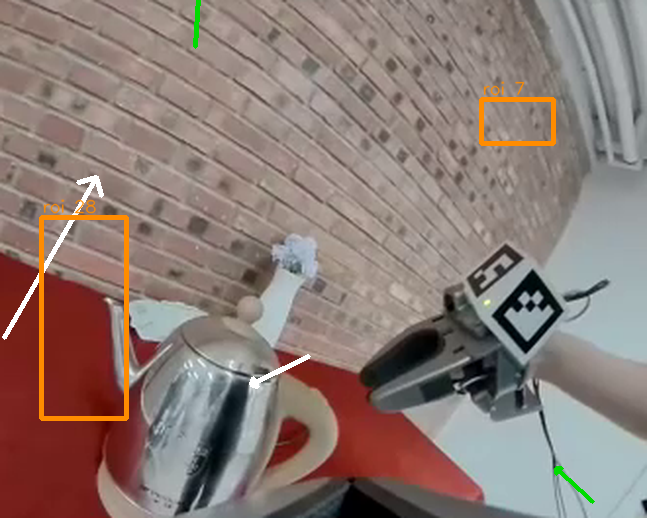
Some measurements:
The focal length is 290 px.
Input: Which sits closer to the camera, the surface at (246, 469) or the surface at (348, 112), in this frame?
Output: The surface at (246, 469).
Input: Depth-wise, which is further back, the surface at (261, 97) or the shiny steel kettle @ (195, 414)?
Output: The surface at (261, 97).
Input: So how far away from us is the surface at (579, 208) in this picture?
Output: 1562 mm.
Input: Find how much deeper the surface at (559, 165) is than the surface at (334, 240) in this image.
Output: 500 mm.
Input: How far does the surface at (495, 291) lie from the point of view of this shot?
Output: 210 mm.
